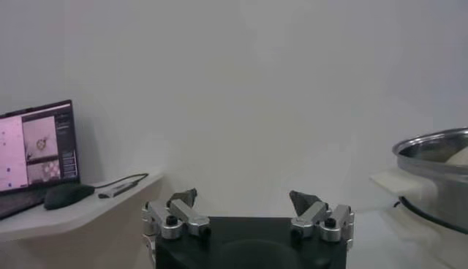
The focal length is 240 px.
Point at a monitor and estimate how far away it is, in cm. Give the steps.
Position in the image: (38, 139)
Edge pixels: (32, 108), (40, 185)
Size in pixels = √((40 - 32)² + (185 - 108)²) = 77 px
True size ≈ 22.5 cm
Distance = focal length · true size / size in pixels = 240 · 22.5 / 77 = 70.1 cm
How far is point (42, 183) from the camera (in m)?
0.679
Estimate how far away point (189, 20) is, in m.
0.678
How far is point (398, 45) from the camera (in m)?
0.611
